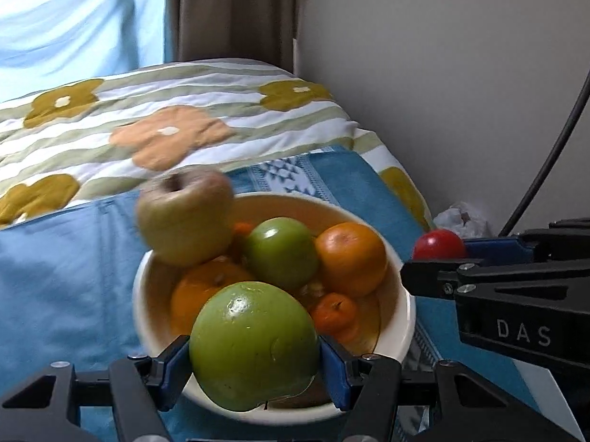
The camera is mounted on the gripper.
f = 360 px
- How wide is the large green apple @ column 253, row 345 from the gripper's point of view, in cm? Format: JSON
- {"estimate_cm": 4.8}
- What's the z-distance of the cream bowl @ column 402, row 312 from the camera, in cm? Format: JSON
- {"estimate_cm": 24.1}
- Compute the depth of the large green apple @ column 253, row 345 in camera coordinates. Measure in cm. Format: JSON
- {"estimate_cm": 11.8}
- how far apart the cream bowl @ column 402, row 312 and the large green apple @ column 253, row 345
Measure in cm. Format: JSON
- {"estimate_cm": 16.3}
